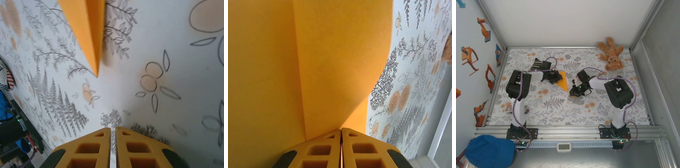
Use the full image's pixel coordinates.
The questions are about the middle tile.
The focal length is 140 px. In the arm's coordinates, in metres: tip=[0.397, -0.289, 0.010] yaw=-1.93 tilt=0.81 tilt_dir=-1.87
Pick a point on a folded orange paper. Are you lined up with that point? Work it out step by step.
Folded orange paper: pixel (340, 56)
Going straight down, the gripper lands at: (338, 133)
Offset right in the picture ≈ 0.000 m
Offset up in the picture ≈ 0.053 m
Picture right, in the arm's axes = (cos(yaw), sin(yaw)) = (cos(-1.93), sin(-1.93)) = (-0.352, -0.936)
Picture up, in the arm's axes = (-sin(yaw), cos(yaw)) = (0.936, -0.352)
Move = offset right × picture right + offset up × picture up = 0.000 × (-0.352, -0.936) + 0.053 × (0.936, -0.352) = (0.050, -0.019) m
New position = tip + move = (0.397, -0.289) + (0.050, -0.019) = (0.447, -0.308) m
Distance to move = √(0.050² + (-0.019)²) = 0.053 m
Lined up (within 0.02 m)? 0.053 ≥ 0.02, so no
